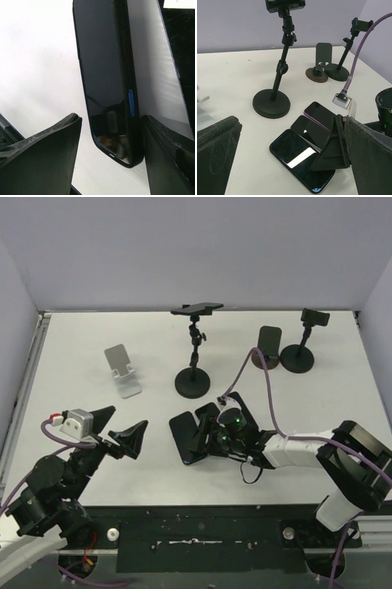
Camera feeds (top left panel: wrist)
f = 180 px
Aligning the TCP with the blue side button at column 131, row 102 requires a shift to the right.
